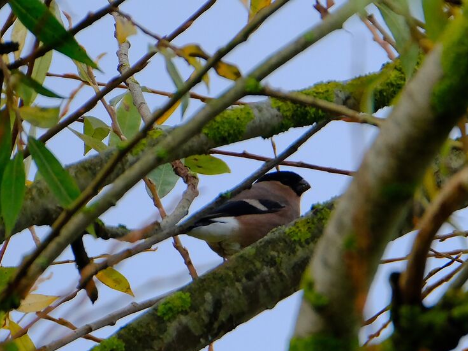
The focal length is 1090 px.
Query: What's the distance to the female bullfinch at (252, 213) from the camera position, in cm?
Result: about 106.6 centimetres
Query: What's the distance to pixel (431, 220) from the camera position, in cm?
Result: about 44.9 centimetres
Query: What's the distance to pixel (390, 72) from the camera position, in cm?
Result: about 67.0 centimetres
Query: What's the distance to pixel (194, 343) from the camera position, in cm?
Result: about 63.4 centimetres
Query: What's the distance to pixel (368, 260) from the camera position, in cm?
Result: about 46.3 centimetres
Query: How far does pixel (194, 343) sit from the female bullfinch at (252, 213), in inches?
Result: about 17.3 inches
